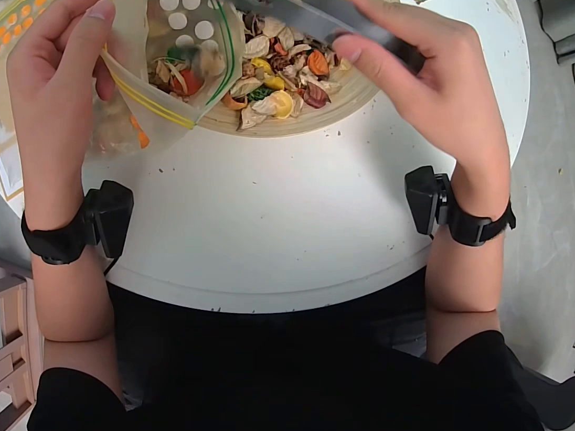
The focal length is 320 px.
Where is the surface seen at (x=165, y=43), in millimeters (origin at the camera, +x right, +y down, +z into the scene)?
(-103, -148, 235)

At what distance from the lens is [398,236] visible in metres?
0.346

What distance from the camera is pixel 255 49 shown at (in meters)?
0.255

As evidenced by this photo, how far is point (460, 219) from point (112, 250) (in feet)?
0.967

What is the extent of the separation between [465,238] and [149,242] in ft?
0.952

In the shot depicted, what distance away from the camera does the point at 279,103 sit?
26.1 centimetres

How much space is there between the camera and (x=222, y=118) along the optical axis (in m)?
0.258

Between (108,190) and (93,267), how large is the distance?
0.292ft

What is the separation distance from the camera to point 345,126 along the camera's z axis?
0.323 meters

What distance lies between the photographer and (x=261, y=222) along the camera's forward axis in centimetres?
31.2

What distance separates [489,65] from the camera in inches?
14.13

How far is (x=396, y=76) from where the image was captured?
170 mm

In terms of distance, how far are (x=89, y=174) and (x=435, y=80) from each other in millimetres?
300

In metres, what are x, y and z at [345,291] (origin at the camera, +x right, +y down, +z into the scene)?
(0.064, 0.083, 0.342)

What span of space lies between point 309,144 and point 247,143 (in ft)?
0.205

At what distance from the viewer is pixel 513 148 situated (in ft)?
1.246

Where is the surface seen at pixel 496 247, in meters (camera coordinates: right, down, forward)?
(0.198, 0.031, 0.257)

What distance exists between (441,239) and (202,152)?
25.1 centimetres
